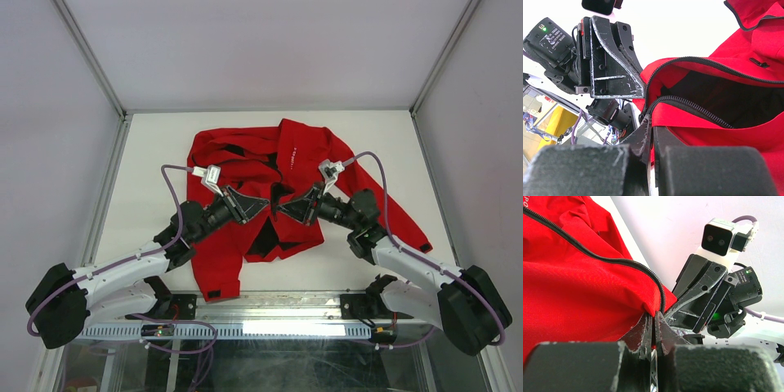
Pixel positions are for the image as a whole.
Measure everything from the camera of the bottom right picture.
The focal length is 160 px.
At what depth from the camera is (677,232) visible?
27.26 inches

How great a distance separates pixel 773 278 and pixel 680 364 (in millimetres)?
738

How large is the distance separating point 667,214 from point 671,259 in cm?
19.4

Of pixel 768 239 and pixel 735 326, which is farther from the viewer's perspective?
pixel 768 239

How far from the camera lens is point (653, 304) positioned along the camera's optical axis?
0.130m

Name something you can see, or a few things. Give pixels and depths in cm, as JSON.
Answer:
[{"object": "jacket", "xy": [584, 290], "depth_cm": 14.4}]

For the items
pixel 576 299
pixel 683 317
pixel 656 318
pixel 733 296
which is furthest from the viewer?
pixel 733 296

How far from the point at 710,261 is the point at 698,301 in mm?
60

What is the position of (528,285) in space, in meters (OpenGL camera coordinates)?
(-0.115, 0.010, -0.146)

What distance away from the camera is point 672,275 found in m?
0.750

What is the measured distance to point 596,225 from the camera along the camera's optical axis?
41.3 cm

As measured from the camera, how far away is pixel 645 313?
132mm

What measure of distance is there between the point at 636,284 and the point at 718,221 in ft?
0.551

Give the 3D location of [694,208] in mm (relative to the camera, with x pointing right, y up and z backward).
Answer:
(165, 354, -645)

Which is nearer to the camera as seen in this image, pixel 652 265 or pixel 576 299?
pixel 576 299

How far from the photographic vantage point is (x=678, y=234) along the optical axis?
692 mm

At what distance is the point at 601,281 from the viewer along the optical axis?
0.139 metres

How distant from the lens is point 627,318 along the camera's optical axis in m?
0.149
